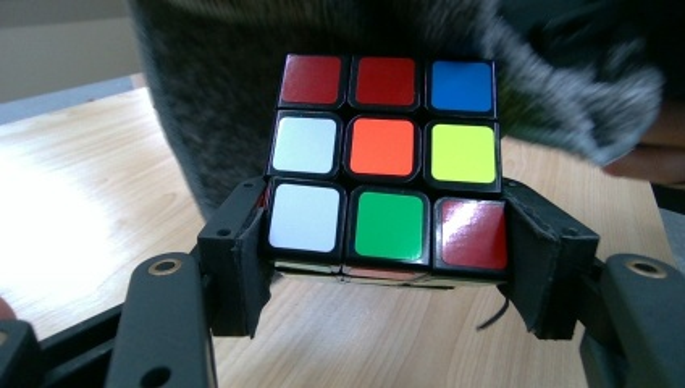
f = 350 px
which nearer point column 651, row 215 vs the cube at pixel column 386, row 162:
The cube at pixel column 386, row 162
point column 483, row 230 distance from lens:
8cm
point column 2, row 261 camera distance:
21cm
the cube at pixel column 386, row 162–point column 483, row 230 distance:
3cm
which nearer point column 388, row 81 vs point column 569, row 231:
Point column 569, row 231
